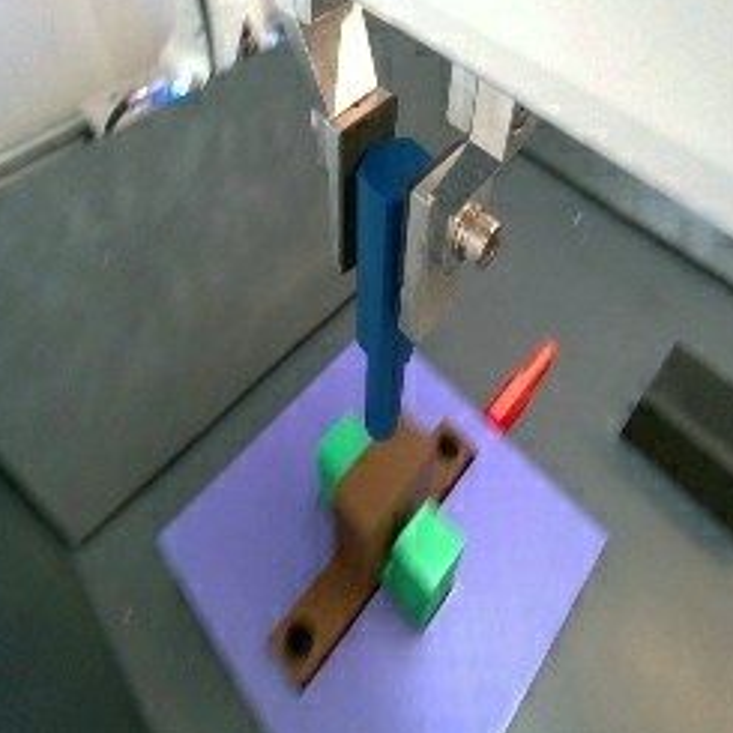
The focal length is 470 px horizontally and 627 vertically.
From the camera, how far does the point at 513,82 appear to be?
72 millimetres

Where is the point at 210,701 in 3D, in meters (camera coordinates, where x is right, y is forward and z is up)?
(-0.111, 0.330, -0.180)

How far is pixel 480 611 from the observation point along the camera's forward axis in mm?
311

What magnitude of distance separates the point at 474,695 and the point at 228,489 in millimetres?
200

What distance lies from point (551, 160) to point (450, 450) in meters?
0.421

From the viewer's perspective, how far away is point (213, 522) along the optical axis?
1.111ft

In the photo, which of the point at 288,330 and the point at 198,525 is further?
the point at 288,330

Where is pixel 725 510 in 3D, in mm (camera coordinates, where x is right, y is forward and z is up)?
(301, 393, -90)

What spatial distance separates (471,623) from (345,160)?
253 millimetres

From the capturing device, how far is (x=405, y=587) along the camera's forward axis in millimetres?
292

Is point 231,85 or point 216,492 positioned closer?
point 216,492

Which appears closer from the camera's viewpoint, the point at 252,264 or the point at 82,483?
the point at 82,483

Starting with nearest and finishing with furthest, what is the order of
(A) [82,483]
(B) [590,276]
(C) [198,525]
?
(C) [198,525] → (A) [82,483] → (B) [590,276]

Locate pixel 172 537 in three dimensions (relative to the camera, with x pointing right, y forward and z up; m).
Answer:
(-0.140, 0.332, -0.092)

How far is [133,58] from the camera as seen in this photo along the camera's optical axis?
0.826 metres

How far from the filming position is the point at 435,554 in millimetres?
274

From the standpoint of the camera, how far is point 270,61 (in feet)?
1.505

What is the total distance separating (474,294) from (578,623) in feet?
0.897

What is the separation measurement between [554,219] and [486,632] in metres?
0.430

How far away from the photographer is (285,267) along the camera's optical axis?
0.475 m

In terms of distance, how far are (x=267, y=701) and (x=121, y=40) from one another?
2.813ft

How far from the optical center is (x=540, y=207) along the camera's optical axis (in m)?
0.608

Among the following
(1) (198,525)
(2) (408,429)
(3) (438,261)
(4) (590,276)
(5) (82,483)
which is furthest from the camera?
(4) (590,276)
